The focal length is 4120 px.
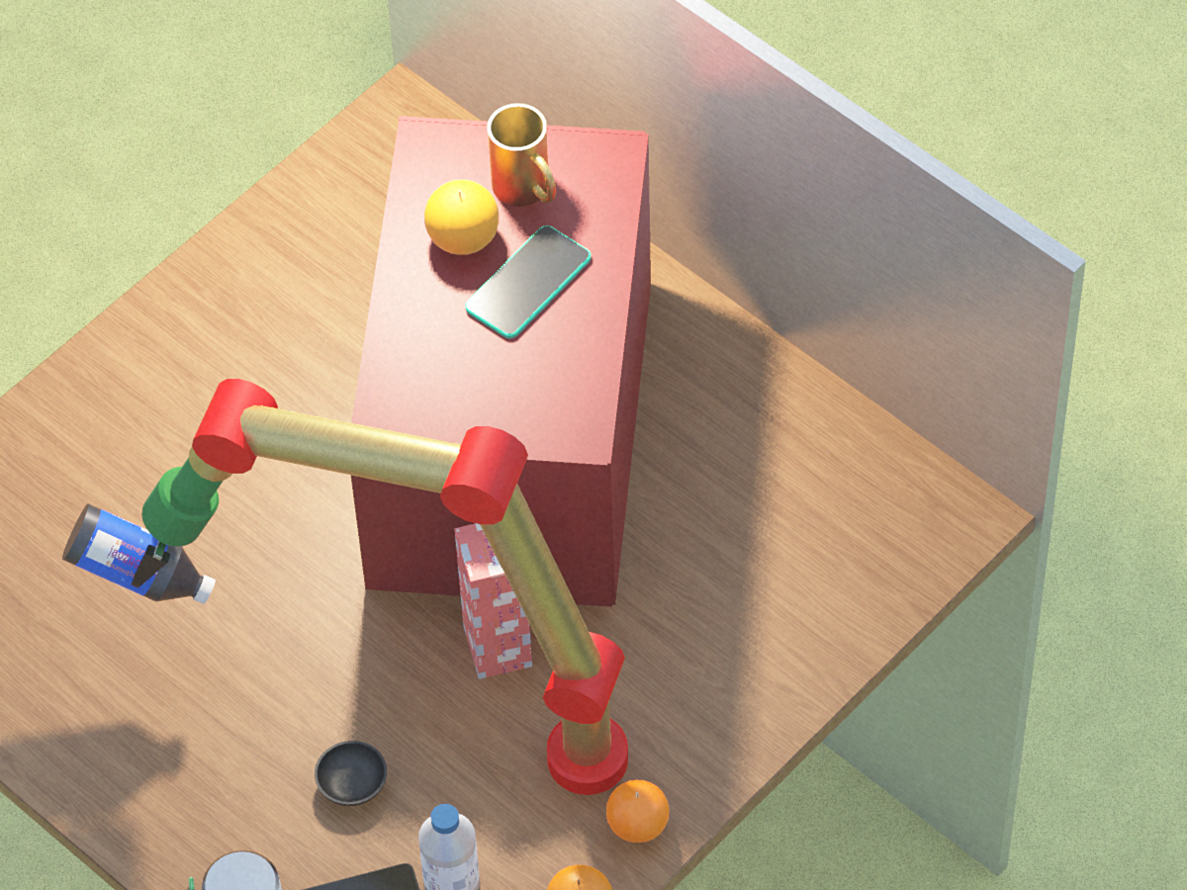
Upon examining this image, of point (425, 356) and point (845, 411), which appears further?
point (845, 411)

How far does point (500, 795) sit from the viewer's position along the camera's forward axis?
457.8 centimetres

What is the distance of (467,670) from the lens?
466.9cm

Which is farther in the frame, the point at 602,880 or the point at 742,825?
the point at 742,825

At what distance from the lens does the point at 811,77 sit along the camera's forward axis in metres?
4.514

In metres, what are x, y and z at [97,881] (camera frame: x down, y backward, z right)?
(0.584, -5.509, -0.663)

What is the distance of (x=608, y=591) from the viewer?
4.686 metres

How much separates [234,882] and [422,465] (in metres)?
0.588

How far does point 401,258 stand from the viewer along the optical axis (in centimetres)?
463.2

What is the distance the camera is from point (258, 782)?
4.594 meters

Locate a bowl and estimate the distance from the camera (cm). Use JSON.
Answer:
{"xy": [350, 772], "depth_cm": 459.4}

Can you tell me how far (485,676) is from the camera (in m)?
4.661

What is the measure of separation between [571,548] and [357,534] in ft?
0.967

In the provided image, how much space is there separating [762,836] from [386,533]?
1.093 m

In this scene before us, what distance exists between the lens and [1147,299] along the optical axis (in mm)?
6007

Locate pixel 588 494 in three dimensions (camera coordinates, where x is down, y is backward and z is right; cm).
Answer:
(5.5, -452.3, -0.6)

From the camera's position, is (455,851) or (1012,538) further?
(1012,538)

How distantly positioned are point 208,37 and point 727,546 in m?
1.888

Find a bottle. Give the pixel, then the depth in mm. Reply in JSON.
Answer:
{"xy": [124, 553], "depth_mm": 4517}
